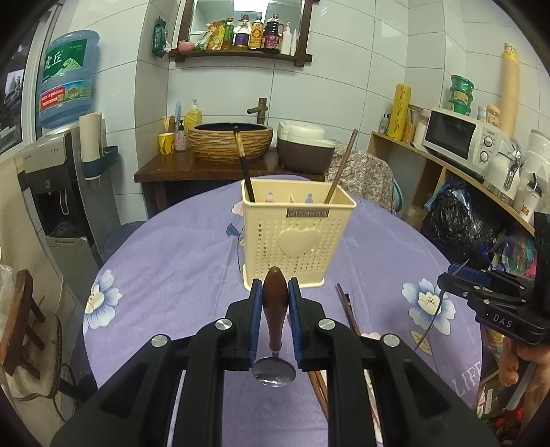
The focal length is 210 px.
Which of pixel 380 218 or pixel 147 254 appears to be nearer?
pixel 147 254

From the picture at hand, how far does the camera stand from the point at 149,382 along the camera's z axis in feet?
0.135

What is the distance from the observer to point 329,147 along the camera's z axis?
29.52 inches

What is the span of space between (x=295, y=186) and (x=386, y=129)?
120.8cm

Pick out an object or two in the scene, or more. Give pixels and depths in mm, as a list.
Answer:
- small spoon [274,323]: 118 mm
- holder [298,237]: 266 mm
- tabletop [179,261]: 344 mm

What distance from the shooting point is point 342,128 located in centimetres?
116.6

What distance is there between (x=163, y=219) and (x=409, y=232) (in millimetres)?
645

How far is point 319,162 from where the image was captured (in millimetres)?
781

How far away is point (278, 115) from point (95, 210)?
3.436 ft

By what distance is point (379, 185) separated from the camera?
34.87 inches

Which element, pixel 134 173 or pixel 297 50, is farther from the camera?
pixel 297 50

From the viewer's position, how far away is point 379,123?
1.159m

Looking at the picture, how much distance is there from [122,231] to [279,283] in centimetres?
95.3

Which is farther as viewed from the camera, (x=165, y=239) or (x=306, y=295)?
(x=165, y=239)

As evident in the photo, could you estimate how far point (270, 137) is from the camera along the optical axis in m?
0.849

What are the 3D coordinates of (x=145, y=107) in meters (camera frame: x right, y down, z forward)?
(-0.573, -0.543, 0.681)

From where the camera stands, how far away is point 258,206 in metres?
0.229

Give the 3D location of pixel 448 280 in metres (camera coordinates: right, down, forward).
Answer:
(0.175, 0.050, 0.156)
